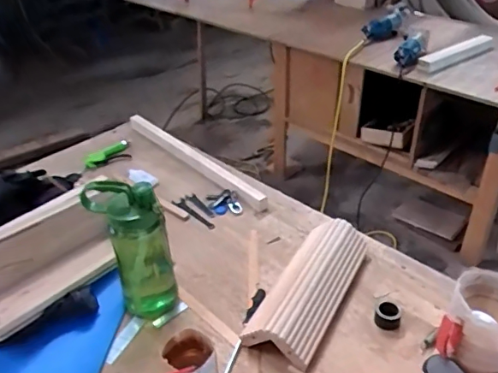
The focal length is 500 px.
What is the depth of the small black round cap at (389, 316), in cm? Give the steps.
Edges: (387, 301), (387, 330)
Physical size ~ 5.3 cm
Apparent size = 330 - 301 = 29 px
Distance = focal length * physical size / apparent size = 500 * 5.3 / 29 = 91.4 cm
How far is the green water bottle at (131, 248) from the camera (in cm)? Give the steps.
Edges: (109, 179), (167, 313)
Physical size ~ 25.7 cm
Apparent size = sqrt((167 - 109)**2 + (313 - 179)**2) = 146 px
Distance = focal length * physical size / apparent size = 500 * 25.7 / 146 = 88.0 cm
